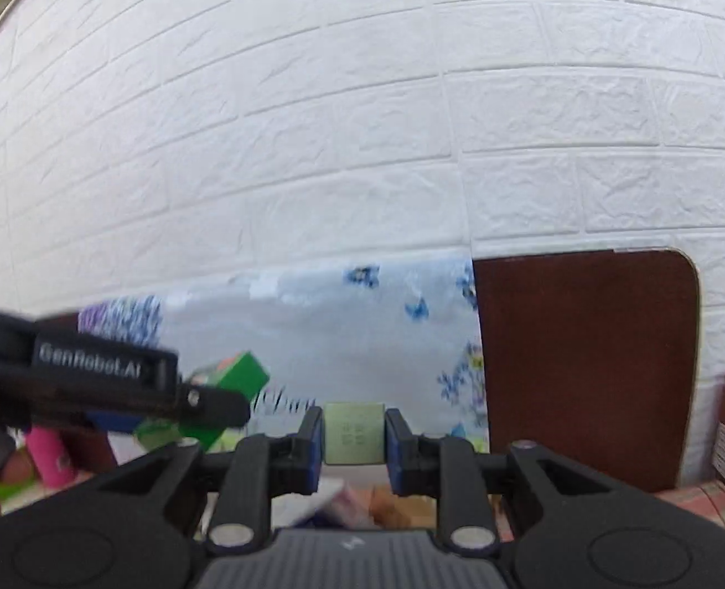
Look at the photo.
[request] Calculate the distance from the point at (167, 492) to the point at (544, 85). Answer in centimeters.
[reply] About 38.4cm
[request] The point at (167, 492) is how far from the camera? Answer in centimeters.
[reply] About 6.3cm
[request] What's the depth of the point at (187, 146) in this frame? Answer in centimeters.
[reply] About 39.4cm
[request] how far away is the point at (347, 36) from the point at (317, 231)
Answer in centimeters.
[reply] About 19.4cm
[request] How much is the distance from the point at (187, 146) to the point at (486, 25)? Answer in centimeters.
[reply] About 32.5cm
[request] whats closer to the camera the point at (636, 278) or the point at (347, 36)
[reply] The point at (636, 278)
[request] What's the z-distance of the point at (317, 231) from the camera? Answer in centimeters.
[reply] About 37.6cm
